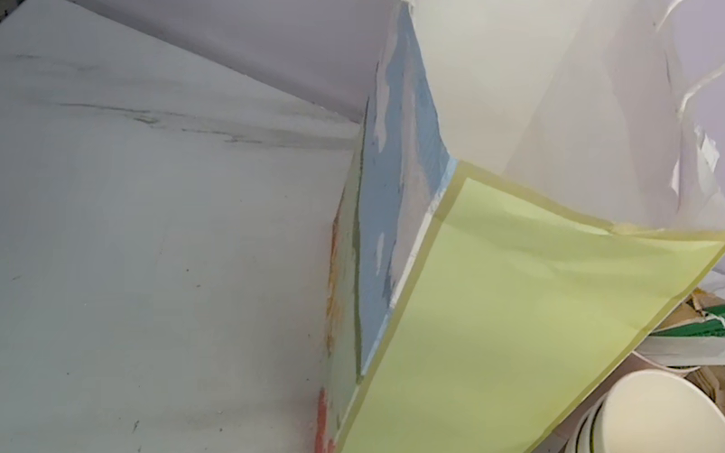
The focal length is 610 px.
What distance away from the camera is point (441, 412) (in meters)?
0.288

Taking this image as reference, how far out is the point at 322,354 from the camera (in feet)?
1.437

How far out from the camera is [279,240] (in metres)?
0.491

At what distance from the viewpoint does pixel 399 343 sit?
0.806 feet

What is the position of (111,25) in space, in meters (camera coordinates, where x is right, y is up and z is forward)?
(-0.193, 0.148, 0.590)

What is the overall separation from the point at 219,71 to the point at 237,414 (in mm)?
302

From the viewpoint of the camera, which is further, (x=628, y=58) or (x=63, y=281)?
(x=63, y=281)

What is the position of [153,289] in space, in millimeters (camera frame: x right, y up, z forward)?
(-129, -42, 443)

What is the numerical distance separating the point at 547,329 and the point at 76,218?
34.6 cm

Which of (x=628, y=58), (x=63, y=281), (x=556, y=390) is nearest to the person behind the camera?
(x=556, y=390)

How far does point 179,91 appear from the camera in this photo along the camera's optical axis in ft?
1.843

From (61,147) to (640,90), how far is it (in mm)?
398

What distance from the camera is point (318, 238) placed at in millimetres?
499

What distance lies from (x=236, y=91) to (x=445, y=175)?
0.425m

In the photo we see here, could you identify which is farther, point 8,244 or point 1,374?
point 8,244

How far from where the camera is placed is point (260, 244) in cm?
48.5

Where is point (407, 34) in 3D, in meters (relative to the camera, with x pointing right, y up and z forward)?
(0.019, 0.065, 0.238)

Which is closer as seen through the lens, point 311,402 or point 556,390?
point 556,390

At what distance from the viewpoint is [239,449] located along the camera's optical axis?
0.385m

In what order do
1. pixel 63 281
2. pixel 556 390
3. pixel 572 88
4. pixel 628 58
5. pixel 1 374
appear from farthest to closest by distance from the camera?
pixel 63 281, pixel 1 374, pixel 572 88, pixel 628 58, pixel 556 390

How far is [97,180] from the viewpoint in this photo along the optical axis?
1.605 ft

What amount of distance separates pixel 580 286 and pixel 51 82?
0.455m

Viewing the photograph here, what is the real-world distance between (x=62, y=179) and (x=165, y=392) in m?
0.167
